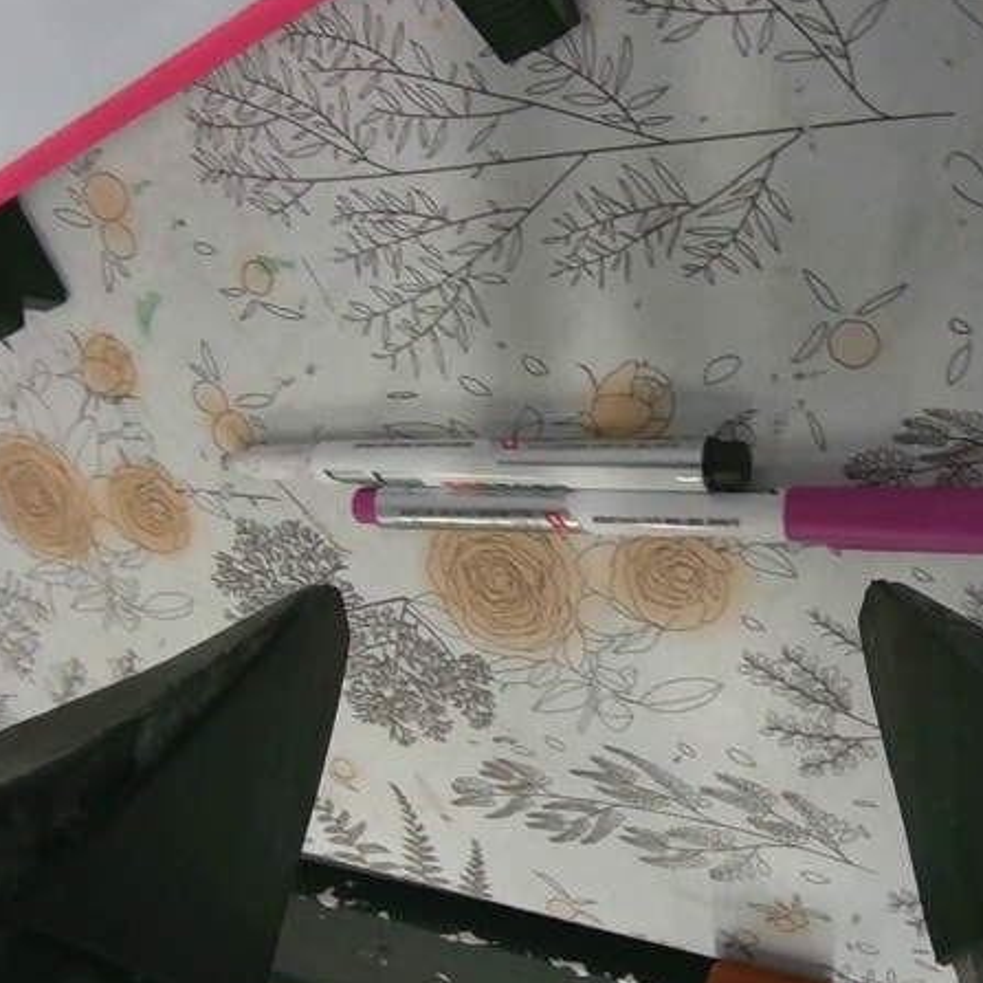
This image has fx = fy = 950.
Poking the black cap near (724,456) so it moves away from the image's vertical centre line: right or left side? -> left
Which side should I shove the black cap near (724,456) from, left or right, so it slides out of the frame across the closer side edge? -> left
